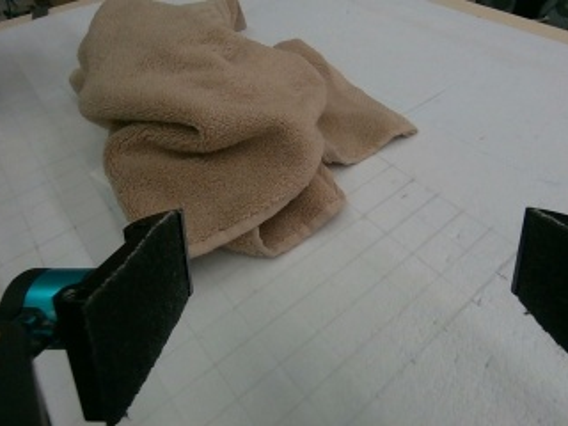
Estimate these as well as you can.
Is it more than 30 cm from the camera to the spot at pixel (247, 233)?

nope

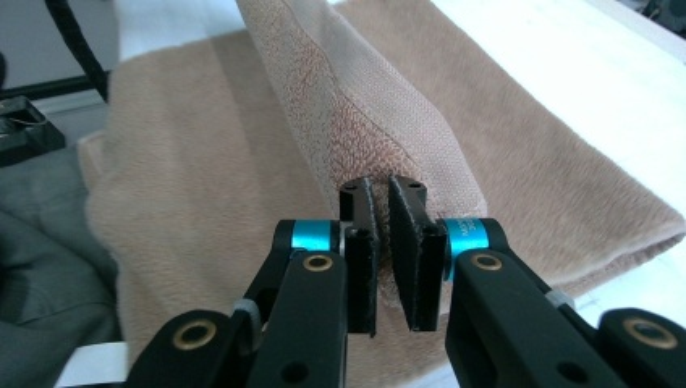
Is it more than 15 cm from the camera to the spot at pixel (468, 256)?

nope

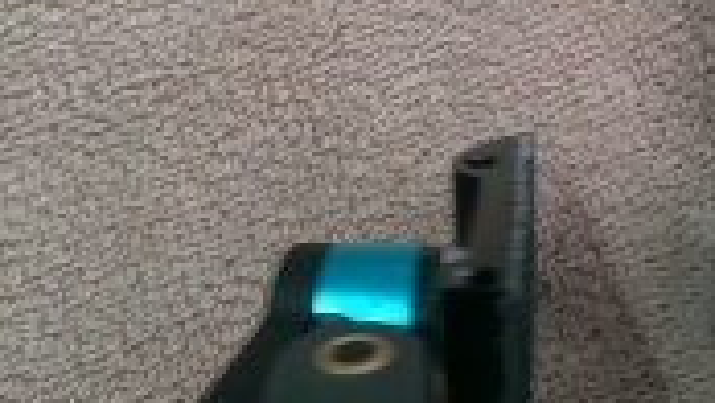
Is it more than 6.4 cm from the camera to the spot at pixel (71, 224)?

yep

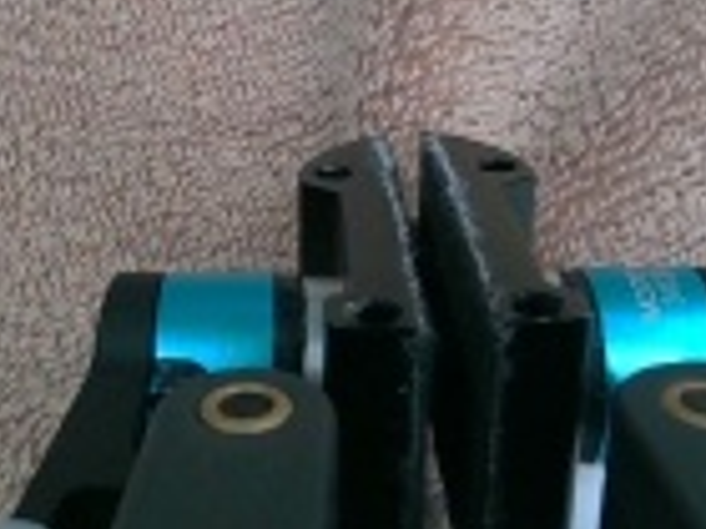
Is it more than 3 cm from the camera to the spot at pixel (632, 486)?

yep

